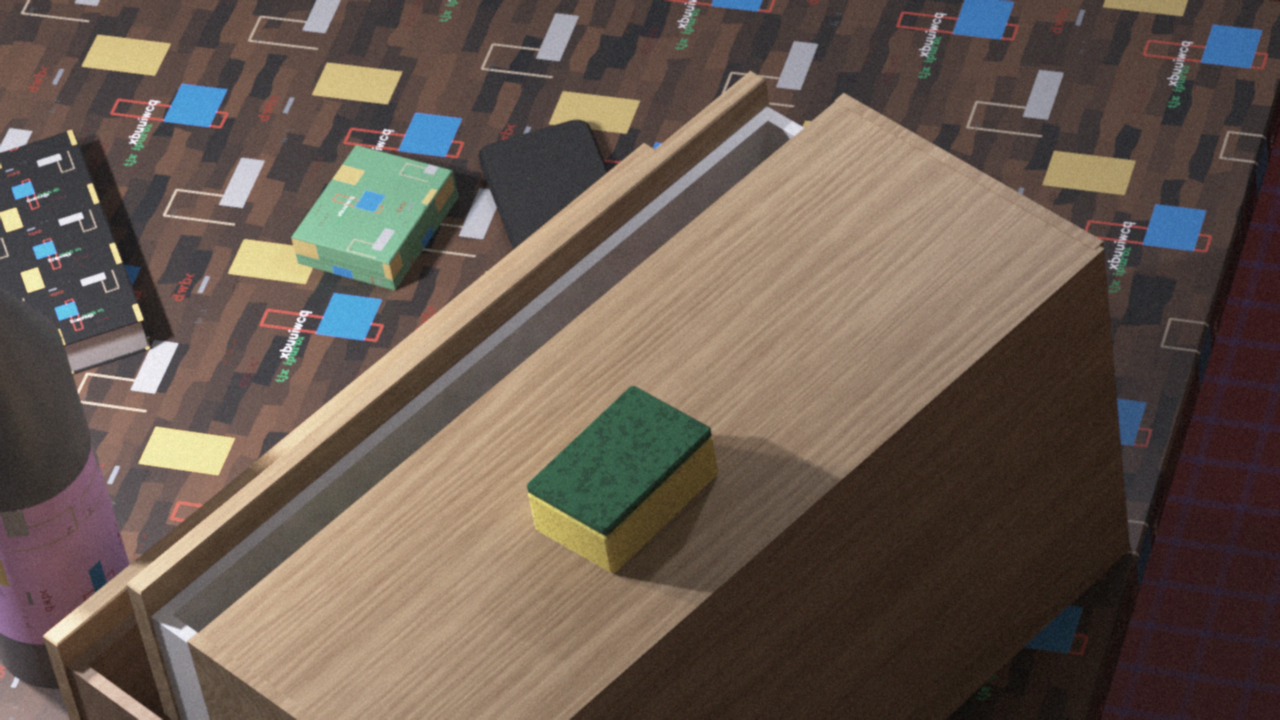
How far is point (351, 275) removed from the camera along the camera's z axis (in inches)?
127.90

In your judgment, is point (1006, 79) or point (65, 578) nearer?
point (65, 578)

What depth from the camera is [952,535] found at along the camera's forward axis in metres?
2.868

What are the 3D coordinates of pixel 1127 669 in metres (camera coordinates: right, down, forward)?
(0.376, 0.239, 4.079)

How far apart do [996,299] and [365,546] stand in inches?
14.34

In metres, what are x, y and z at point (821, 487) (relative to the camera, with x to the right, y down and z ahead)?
(0.094, 0.066, 2.754)

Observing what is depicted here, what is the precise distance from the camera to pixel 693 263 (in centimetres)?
287.7

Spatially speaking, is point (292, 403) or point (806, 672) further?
point (292, 403)

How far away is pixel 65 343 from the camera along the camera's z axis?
3207 millimetres

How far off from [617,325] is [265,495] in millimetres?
211

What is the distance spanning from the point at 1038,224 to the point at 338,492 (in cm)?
40.5

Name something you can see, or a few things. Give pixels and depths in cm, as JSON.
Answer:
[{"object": "box", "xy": [375, 217], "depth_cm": 325.0}]

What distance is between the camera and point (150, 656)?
9.260 feet

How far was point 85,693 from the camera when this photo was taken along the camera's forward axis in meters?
2.940

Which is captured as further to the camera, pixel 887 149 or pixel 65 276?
pixel 65 276

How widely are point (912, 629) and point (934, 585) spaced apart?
2.7 cm

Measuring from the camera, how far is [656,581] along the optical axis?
2.724 m

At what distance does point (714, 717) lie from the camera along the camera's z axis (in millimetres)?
2772
